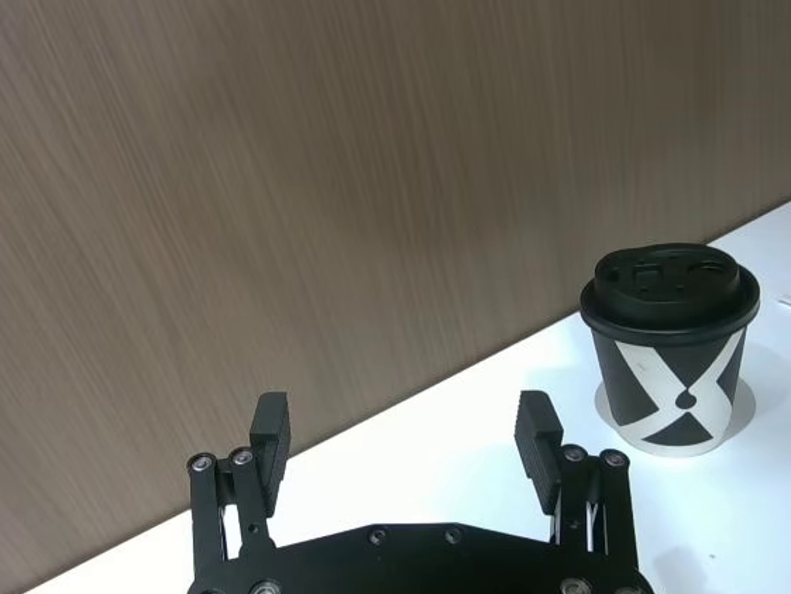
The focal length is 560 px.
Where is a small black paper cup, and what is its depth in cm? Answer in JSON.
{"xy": [674, 352], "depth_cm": 28.1}
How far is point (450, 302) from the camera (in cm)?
44.4
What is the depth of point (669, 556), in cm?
27.2
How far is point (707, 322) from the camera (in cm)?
27.3
